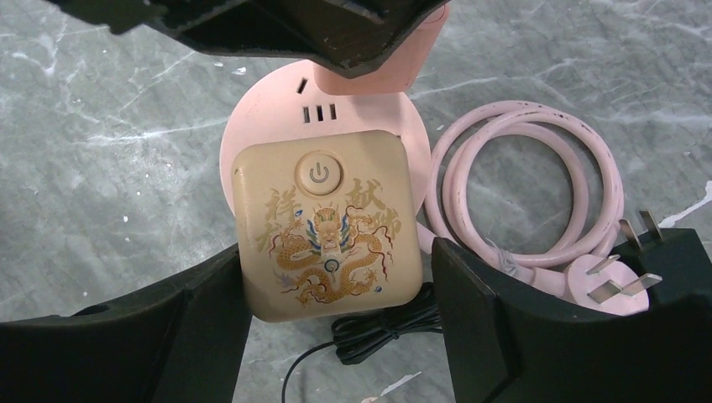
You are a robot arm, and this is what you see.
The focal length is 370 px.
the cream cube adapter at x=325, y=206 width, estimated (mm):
55
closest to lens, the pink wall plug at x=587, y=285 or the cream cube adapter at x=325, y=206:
cream cube adapter
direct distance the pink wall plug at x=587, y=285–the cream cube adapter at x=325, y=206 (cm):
15.0
